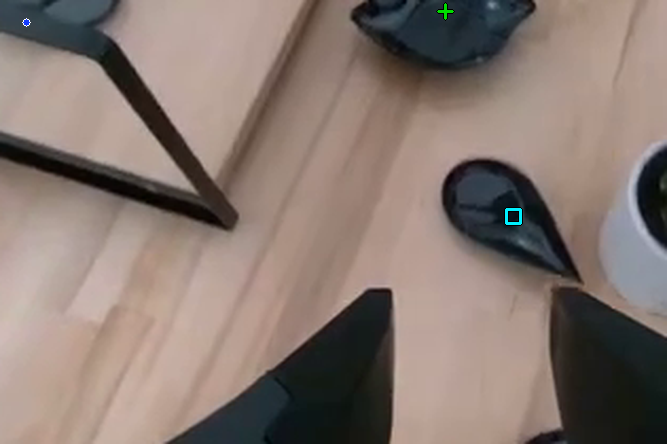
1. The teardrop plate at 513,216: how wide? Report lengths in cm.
approximately 4.2cm
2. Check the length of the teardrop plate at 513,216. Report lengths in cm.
approximately 7.5cm
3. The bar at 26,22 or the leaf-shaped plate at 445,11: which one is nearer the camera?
the bar
